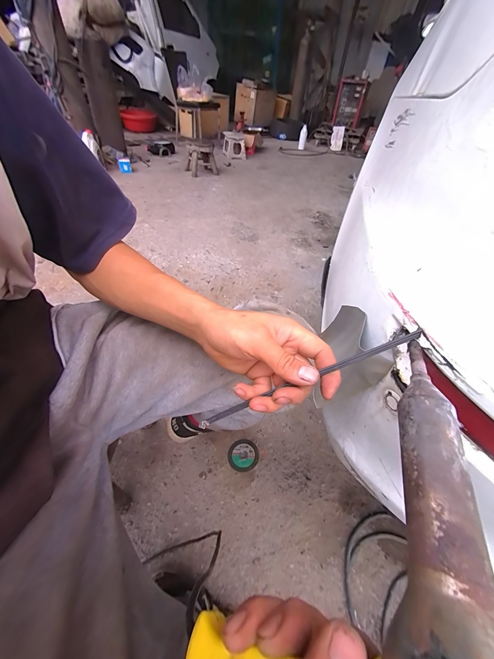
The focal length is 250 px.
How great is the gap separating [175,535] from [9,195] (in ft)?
2.203

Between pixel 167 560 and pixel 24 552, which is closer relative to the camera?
pixel 24 552

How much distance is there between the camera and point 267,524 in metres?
0.587

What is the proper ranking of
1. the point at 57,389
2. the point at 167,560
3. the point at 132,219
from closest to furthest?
the point at 57,389
the point at 132,219
the point at 167,560

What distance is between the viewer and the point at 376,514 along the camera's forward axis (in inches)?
24.14

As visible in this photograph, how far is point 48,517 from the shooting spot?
243mm

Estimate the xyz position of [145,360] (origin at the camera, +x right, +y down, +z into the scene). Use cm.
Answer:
(-14.2, 4.4, 34.3)

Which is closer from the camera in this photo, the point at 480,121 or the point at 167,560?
the point at 480,121

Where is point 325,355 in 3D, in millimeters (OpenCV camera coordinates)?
(72, 24, 226)

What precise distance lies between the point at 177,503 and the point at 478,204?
738 millimetres

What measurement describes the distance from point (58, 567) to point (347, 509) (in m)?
0.629

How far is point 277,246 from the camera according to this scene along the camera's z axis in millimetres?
1559

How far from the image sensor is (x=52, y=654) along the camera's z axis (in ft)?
0.549

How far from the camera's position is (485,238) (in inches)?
6.61

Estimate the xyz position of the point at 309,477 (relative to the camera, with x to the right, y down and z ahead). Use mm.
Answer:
(168, 399, 665)

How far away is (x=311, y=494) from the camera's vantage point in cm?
63.7

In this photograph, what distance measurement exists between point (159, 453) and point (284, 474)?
1.132 feet

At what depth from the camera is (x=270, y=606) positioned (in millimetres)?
135

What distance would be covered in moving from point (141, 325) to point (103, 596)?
27.1 centimetres

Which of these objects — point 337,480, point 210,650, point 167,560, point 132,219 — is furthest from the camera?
point 337,480

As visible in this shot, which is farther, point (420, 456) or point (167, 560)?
point (167, 560)

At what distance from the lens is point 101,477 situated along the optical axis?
1.081ft

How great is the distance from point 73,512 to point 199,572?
1.344 feet
